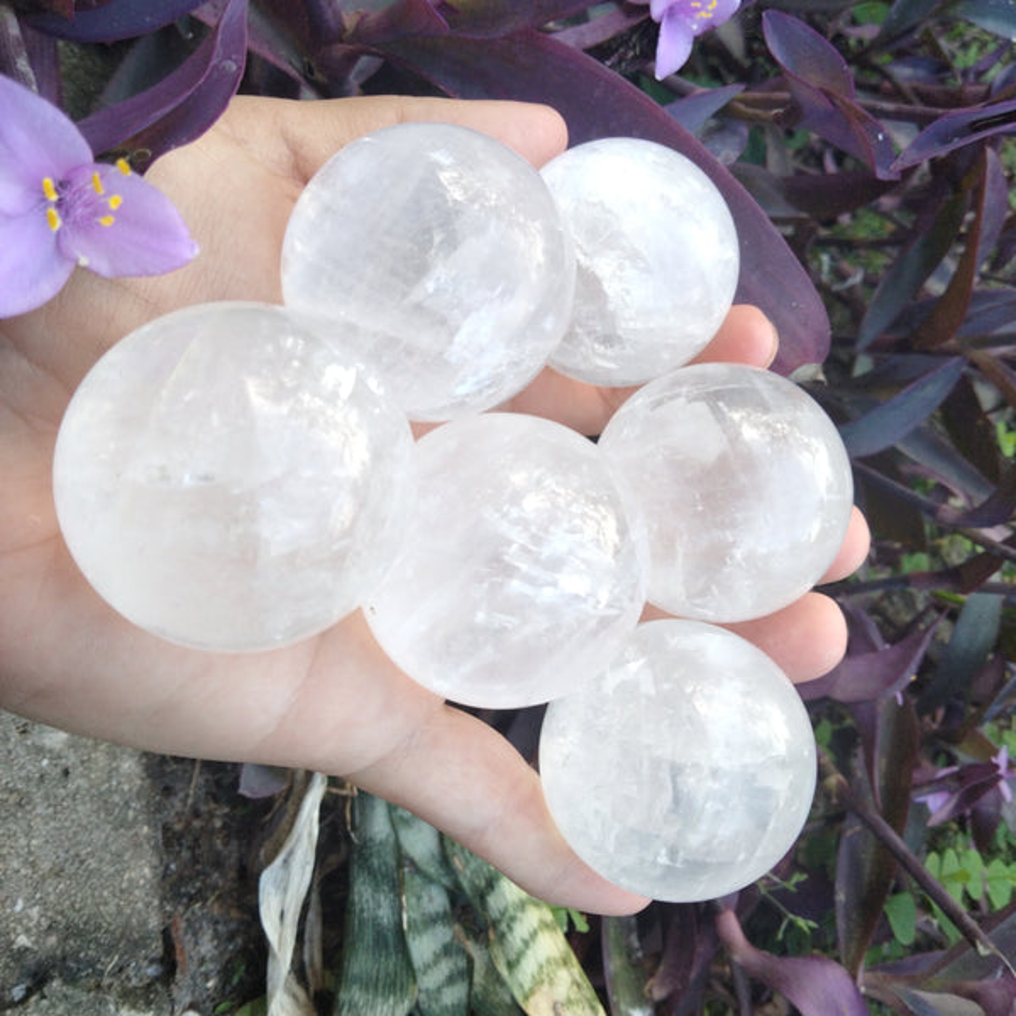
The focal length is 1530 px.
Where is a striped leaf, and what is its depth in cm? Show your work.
Location: (525, 942)
Endpoints: (446, 837), (578, 1015)
Apparent span = sqrt((578 - 446)**2 + (1015 - 837)**2) = 222 px
Real span ~ 3.9 cm
Depth = focal length * real span / apparent span = 1530 * 3.9 / 222 = 26.9 cm
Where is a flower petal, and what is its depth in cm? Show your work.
Location: (122, 224)
Endpoints: (65, 195), (190, 259)
Apparent span = sqrt((190 - 65)**2 + (259 - 195)**2) = 140 px
Real span ~ 1.9 cm
Depth = focal length * real span / apparent span = 1530 * 1.9 / 140 = 20.8 cm
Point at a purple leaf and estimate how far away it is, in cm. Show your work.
Location: (630, 117)
Endpoints: (397, 39), (827, 317)
Apparent span = sqrt((827 - 397)**2 + (317 - 39)**2) = 512 px
Real span ~ 8.7 cm
Depth = focal length * real span / apparent span = 1530 * 8.7 / 512 = 26.0 cm
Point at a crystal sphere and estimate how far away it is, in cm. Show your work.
Location: (232, 480)
Endpoints: (63, 422), (398, 534)
Apparent span = sqrt((398 - 63)**2 + (534 - 422)**2) = 353 px
Real span ~ 4.7 cm
Depth = focal length * real span / apparent span = 1530 * 4.7 / 353 = 20.4 cm
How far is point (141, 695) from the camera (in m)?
0.226
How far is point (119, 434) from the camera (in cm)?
20.1
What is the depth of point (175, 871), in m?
0.280
